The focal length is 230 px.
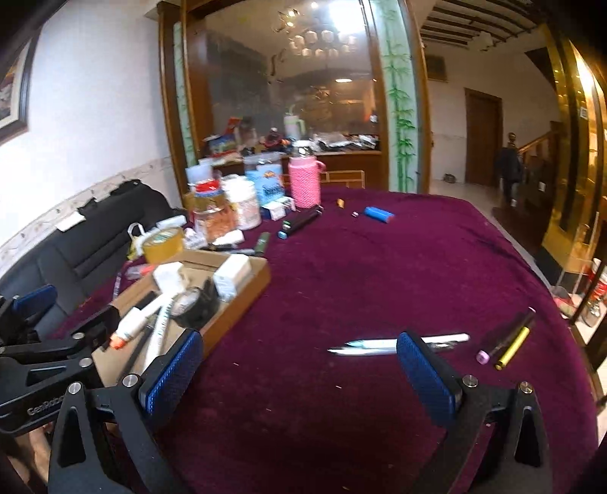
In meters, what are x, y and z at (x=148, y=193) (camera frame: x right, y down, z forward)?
(-1.030, -0.464, 1.300)

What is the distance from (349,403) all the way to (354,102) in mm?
1471

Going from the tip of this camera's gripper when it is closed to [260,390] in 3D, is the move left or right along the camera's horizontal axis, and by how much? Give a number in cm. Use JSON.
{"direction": "left", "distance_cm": 3.9}

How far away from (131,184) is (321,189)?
1334mm

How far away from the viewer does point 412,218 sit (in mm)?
524

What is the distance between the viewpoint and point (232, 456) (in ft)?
0.462

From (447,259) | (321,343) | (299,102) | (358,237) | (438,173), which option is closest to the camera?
(321,343)

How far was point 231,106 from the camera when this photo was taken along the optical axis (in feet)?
4.393

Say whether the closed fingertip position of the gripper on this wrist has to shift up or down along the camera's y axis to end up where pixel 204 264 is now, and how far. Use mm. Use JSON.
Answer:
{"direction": "up", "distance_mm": 32}

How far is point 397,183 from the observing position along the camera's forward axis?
1331 millimetres

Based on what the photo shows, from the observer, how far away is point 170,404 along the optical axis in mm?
67

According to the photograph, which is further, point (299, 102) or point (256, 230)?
point (299, 102)

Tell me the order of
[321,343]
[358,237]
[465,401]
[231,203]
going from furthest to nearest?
1. [231,203]
2. [358,237]
3. [321,343]
4. [465,401]

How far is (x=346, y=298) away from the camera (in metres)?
0.310

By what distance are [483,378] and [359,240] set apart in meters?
0.337

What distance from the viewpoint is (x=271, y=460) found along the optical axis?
13.9 cm

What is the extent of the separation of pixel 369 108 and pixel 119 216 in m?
1.632

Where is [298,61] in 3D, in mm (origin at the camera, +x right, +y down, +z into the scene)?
(-5, -1244, 1056)

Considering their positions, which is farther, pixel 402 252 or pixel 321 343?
pixel 402 252

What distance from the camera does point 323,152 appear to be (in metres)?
1.197

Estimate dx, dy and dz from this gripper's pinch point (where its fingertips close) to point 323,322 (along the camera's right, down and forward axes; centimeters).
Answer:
(2.8, 3.7, 14.7)

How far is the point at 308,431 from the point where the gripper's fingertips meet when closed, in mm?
114

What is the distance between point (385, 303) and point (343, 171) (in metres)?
1.105

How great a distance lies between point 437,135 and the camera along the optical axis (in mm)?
3381

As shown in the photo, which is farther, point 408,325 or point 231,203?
point 231,203

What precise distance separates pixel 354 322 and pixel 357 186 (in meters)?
1.147

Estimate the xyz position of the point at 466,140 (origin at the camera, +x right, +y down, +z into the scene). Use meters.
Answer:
(3.269, -2.372, 3.247)
